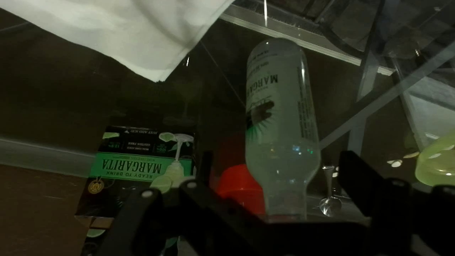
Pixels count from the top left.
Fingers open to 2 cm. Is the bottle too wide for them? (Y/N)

Y

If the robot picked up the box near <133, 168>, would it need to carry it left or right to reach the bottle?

right

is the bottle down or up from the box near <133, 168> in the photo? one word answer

up

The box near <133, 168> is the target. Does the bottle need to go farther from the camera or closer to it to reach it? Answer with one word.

farther

